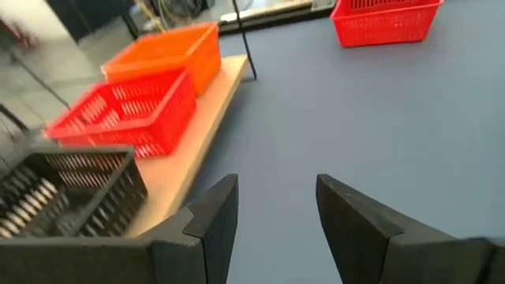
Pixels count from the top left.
to avoid bumping into the red basket @ 374,22, should the gripper go left or right?
=> left
To drag the black basket @ 74,192 across to the red basket @ 374,22, does it go up or down in the image?
=> up
Relative to the black basket @ 74,192, is the orange basket @ 167,43 farther from or closer to the camera?
=> farther
Which vertical direction in the frame gets the orange basket @ 167,43 over to the black basket @ 74,192?
=> down
Toward the orange basket @ 167,43: must the black basket @ 74,192 shift left or right in the frame?
=> right
